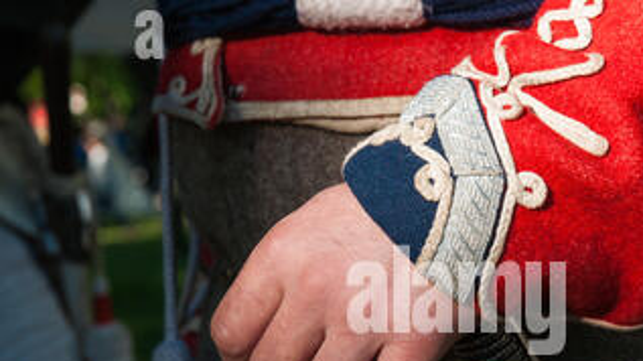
Give me the range from the camera to the spot at column 573, row 167. Roughly is fine. Answer in a sentence.
=> I'd estimate 89 centimetres.
Give me the range from the camera to the blue cuff seen at column 437, row 185. Roughly is fine. Answer in a sentence.
=> I'd estimate 89 centimetres.
Give me the range from the camera to the spot at column 568, row 209. Roughly is fine. Answer in a sentence.
=> I'd estimate 90 centimetres.
Give me the range from the camera to the spot at column 583, row 218. Roughly is fine. Answer in a sentence.
=> I'd estimate 90 centimetres.
Give me the range from the camera to the spot at column 467, row 187. Roughly is fine. Answer in a sentence.
=> I'd estimate 89 centimetres.
